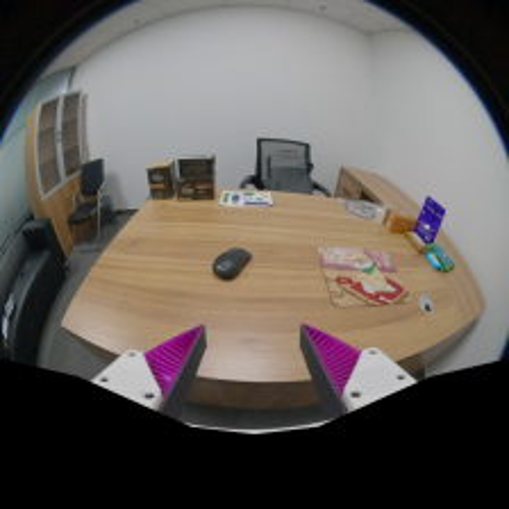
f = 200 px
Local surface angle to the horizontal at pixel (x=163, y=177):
90°
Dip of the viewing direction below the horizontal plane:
41°
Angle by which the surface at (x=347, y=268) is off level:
1°
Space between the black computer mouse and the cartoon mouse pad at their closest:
179 mm
